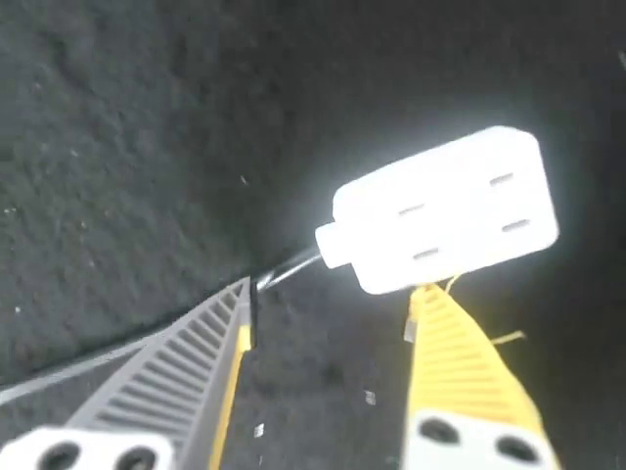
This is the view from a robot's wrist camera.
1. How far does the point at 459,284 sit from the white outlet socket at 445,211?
3.6 cm.
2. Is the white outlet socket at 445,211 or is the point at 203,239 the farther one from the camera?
The point at 203,239.
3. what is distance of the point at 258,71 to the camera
12.6 cm.
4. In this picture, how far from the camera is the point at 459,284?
13.6 cm.
